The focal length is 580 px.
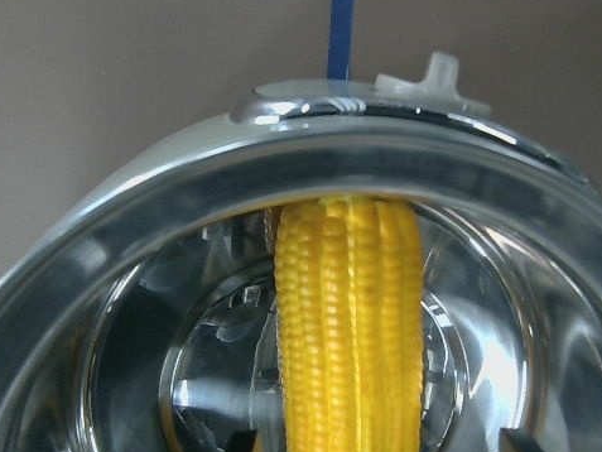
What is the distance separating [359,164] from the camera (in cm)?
14.8

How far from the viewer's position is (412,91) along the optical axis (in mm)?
172

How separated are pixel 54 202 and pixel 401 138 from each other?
0.186 meters

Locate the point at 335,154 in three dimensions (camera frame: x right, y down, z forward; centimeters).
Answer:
(0.9, -1.8, 14.7)

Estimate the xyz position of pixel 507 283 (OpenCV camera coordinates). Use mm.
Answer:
(84, 23, 233)

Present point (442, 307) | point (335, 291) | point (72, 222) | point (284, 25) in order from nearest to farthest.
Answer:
1. point (72, 222)
2. point (335, 291)
3. point (442, 307)
4. point (284, 25)

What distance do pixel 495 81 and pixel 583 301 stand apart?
0.130 m

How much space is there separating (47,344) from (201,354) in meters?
0.102

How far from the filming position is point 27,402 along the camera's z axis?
0.578 ft

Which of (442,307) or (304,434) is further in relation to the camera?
(442,307)

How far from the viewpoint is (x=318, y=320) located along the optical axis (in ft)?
0.643

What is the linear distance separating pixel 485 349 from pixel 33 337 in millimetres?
179

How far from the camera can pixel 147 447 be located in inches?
9.73

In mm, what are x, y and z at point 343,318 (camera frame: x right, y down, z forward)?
(14, 31, 194)

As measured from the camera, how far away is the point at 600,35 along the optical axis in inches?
10.84

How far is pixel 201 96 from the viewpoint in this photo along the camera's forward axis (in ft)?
0.877

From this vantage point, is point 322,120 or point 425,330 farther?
point 425,330

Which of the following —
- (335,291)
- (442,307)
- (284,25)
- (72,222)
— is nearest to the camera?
(72,222)

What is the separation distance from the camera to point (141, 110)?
10.50 inches

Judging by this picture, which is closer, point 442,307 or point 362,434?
point 362,434

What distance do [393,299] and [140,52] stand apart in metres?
0.157

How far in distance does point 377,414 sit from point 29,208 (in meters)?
0.181

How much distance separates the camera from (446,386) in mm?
253
